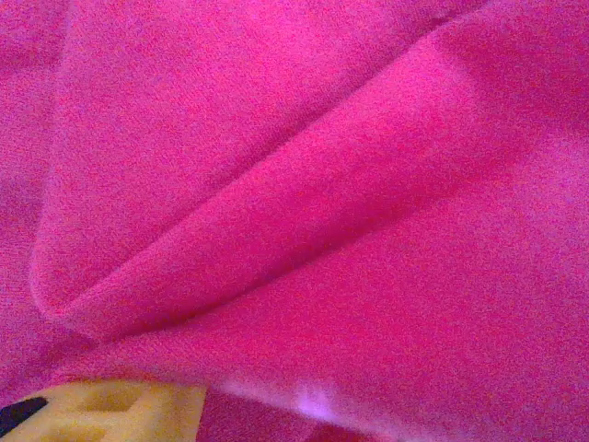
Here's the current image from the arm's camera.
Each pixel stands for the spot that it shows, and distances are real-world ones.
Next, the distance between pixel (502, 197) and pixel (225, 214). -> 2.9 in
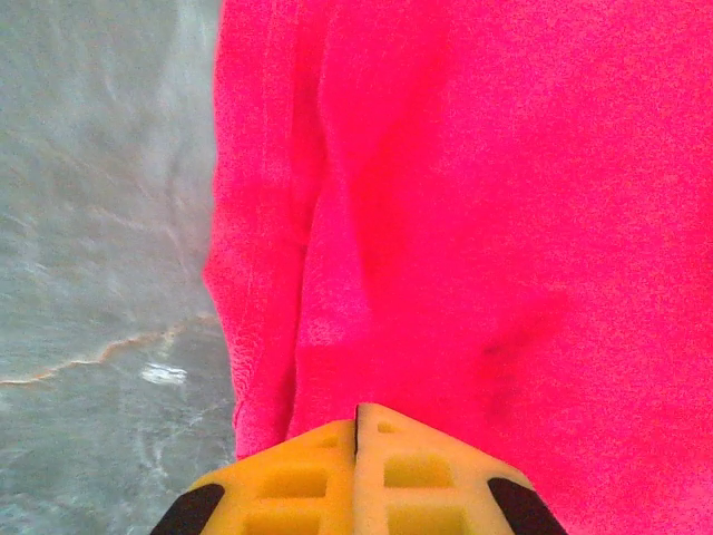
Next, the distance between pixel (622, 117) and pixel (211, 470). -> 7.2 in
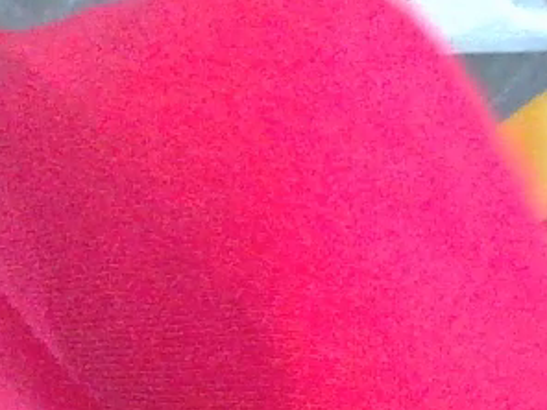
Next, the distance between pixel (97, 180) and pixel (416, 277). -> 1.6 in
